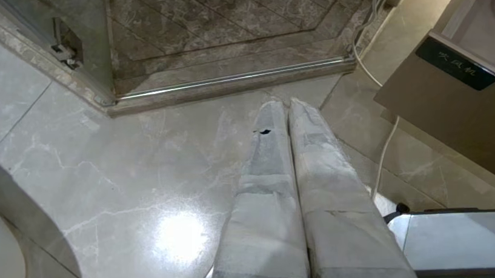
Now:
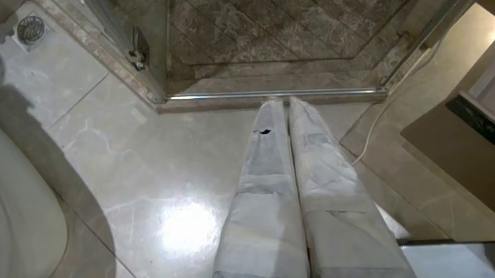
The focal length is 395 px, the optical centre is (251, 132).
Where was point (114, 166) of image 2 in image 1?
[70, 182]
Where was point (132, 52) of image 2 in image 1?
[56, 48]
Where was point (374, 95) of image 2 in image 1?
[343, 65]
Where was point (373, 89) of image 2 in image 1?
[340, 58]
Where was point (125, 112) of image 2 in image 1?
[75, 122]
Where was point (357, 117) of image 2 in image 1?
[327, 91]
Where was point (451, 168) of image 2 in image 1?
[434, 128]
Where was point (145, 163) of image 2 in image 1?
[104, 174]
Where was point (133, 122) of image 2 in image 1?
[85, 130]
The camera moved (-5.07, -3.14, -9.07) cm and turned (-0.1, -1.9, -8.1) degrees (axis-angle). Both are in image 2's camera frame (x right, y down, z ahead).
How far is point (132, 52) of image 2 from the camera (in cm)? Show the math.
Match in image 1: (56, 48)
Lens distortion: small
With the camera's turn undone = (56, 48) rotated by (0.1, 1.9, 8.1) degrees = (85, 23)
Shift in x = 85 - 132 = -47 px
Pixels from centre = 85 - 251 = -166 px
Depth = (focal length * move right - pixels from centre * move ahead) / shift = (395 * (-5.07) - (-166) * (-9.07)) / (-47) = (-2002.65 - 1505.62) / (-47) = -3508.27 / (-47) = 74.6 cm
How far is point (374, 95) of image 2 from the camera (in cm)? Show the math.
Match in image 1: (343, 65)
Lens distortion: small
With the camera's turn undone = (343, 65) rotated by (0.1, 1.9, 8.1) degrees = (366, 78)
Shift in y = 78 - 95 = -17 px
Pixels from centre = 78 - 132 = -54 px
Depth = (focal length * move down - pixels from centre * move ahead) / shift = (395 * (-3.14) - (-54) * (-9.07)) / (-17) = (-1240.3 - 489.78) / (-17) = -1730.08 / (-17) = 101.8 cm
